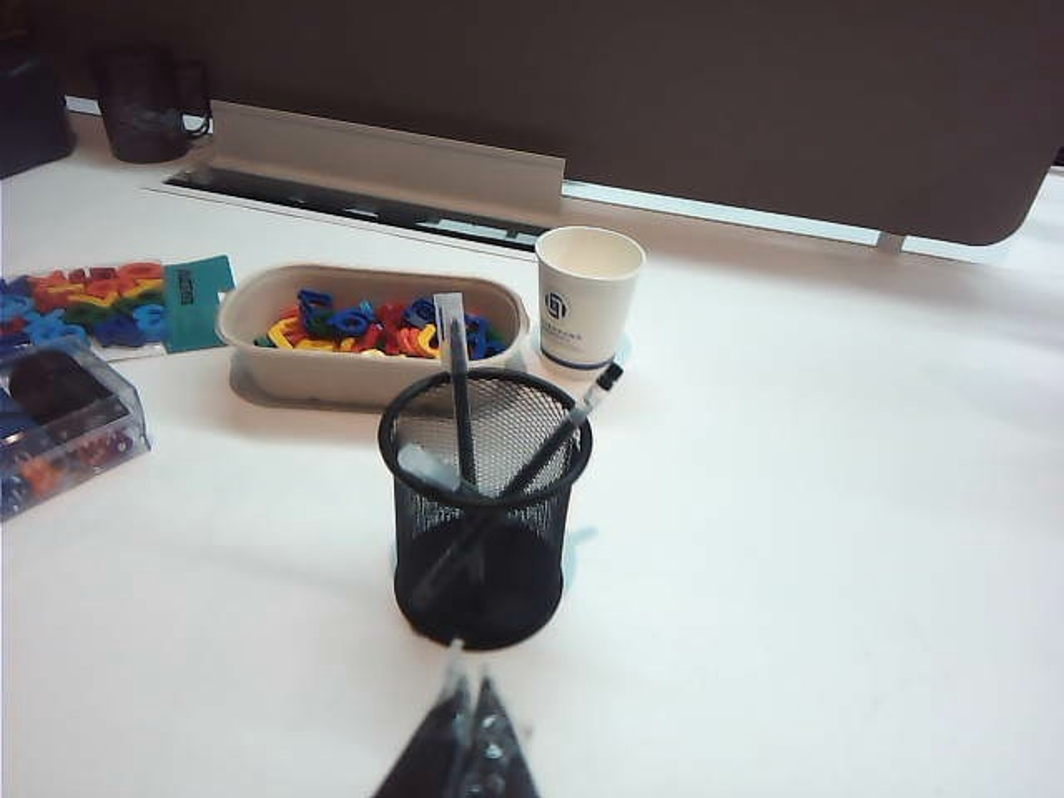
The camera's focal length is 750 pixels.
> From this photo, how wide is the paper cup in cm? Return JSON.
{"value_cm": 5.9}
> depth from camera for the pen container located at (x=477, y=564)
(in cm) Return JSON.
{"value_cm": 31.7}
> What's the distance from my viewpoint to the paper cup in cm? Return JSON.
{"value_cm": 48.5}
